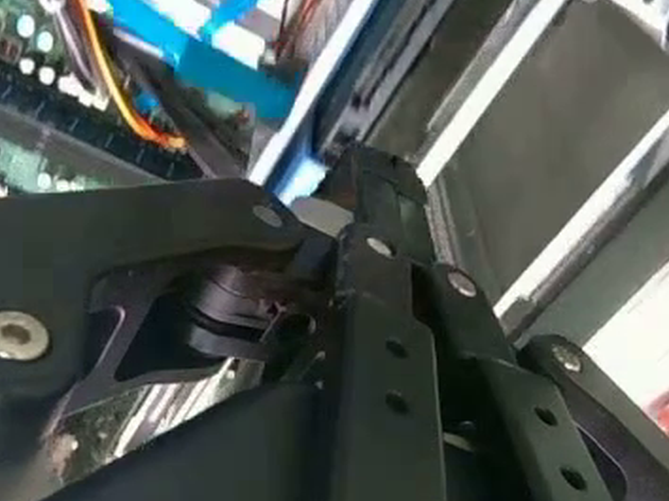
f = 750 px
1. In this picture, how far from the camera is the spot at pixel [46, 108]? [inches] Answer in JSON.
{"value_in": 12.8}
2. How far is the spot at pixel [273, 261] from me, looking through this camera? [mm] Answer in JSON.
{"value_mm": 113}
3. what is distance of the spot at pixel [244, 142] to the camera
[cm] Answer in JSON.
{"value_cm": 29.5}
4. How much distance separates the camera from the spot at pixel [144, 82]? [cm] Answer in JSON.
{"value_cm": 28.5}
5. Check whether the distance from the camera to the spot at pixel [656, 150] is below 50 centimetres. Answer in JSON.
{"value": true}
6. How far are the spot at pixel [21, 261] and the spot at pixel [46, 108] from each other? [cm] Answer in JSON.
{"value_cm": 26.8}
